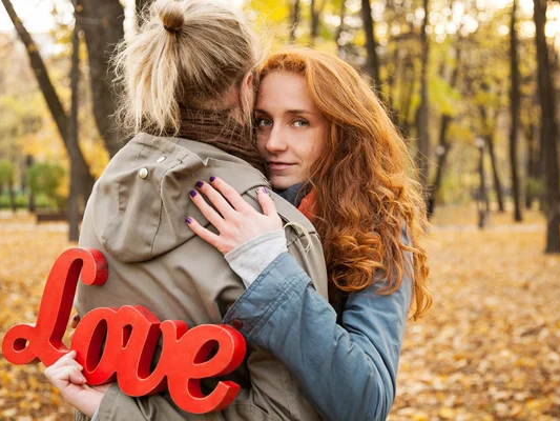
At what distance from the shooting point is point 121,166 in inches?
74.3

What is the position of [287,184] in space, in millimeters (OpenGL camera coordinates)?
(25, 88, -2228)

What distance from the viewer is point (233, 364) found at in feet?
5.36

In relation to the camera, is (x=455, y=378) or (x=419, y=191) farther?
(x=455, y=378)

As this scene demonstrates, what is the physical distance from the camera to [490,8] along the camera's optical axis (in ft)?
71.5

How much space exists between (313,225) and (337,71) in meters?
0.53

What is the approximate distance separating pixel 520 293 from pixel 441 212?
2120cm

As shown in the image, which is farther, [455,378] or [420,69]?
[420,69]

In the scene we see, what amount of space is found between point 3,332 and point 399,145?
245 inches

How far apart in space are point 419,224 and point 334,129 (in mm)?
508

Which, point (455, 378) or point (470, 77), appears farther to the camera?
point (470, 77)

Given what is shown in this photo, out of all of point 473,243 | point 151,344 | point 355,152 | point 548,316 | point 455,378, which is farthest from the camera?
point 473,243

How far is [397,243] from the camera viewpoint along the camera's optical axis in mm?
2068

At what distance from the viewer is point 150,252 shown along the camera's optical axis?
1.74 meters

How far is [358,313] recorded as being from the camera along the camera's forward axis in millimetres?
1924

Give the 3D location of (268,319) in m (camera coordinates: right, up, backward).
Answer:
(-0.03, -0.29, -1.71)

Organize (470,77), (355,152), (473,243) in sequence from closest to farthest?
(355,152), (473,243), (470,77)

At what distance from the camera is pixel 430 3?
1892 centimetres

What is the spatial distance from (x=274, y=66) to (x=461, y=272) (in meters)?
11.6

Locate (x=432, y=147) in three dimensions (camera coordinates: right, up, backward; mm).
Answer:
(8171, 3353, -34775)

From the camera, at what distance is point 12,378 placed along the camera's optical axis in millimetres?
5869

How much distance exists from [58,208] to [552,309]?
25535mm

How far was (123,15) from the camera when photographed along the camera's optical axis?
411cm
